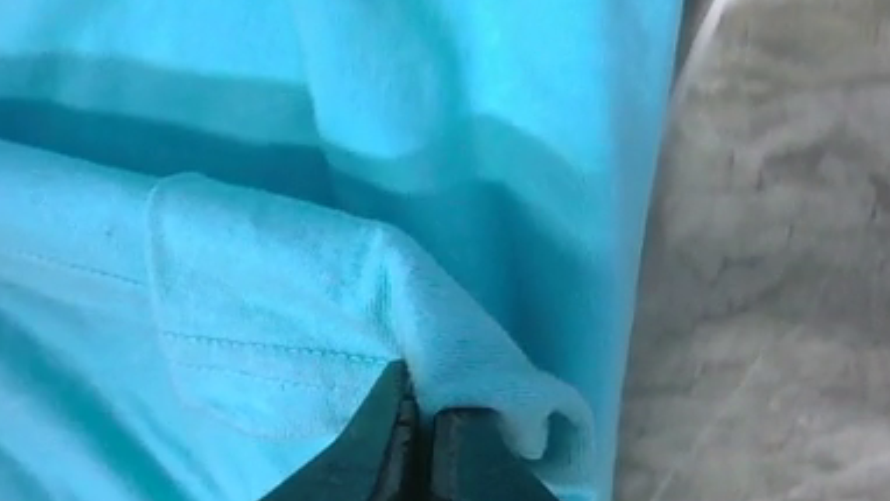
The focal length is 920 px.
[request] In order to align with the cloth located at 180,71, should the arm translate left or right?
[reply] left
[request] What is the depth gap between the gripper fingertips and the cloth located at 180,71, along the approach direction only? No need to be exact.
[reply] 6 centimeters
